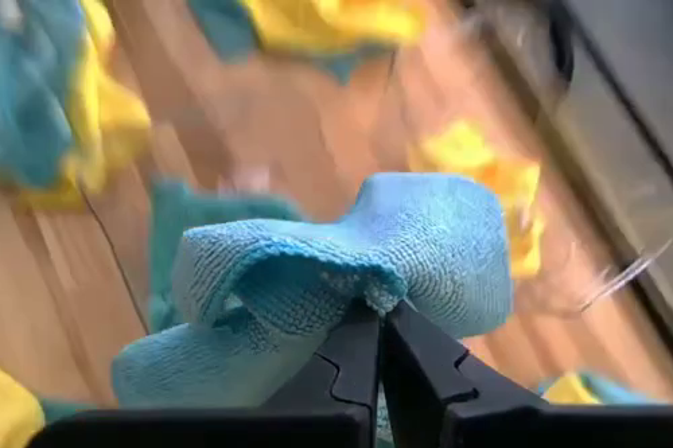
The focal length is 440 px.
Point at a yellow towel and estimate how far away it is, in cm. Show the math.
Location: (302, 26)
Opposite edges: (256, 26), (424, 26)
Apparent size = 424 - 256 = 168 px
Actual size ≈ 17.2 cm
Distance = focal length · actual size / apparent size = 440 · 17.2 / 168 = 45.0 cm
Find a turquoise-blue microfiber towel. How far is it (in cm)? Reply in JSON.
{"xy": [412, 248], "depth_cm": 11.1}
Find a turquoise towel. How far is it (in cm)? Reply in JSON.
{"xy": [240, 38], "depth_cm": 44.5}
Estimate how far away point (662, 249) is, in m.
0.48
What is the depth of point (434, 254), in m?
0.11
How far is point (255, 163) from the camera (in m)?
0.42
